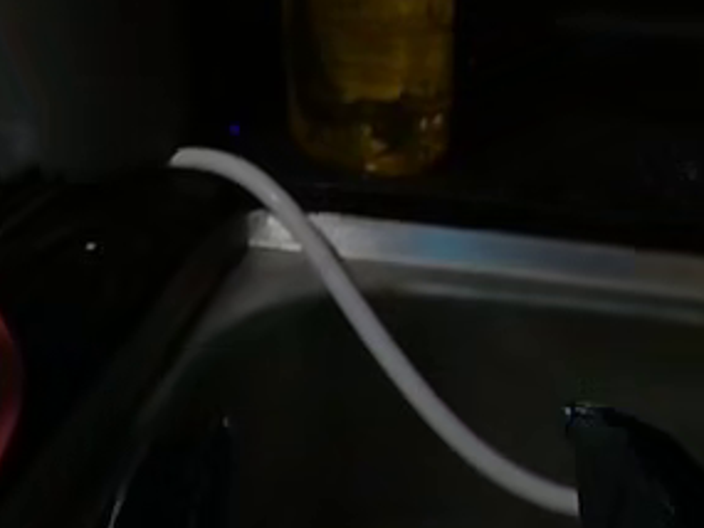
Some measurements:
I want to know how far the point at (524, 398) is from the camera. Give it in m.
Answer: 0.453 metres
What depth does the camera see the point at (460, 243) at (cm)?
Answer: 44.6 centimetres
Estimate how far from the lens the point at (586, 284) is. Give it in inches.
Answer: 17.0 inches
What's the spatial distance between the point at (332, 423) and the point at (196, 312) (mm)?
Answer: 87 millimetres
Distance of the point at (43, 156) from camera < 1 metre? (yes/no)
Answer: yes
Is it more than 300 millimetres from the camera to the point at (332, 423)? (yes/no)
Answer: yes
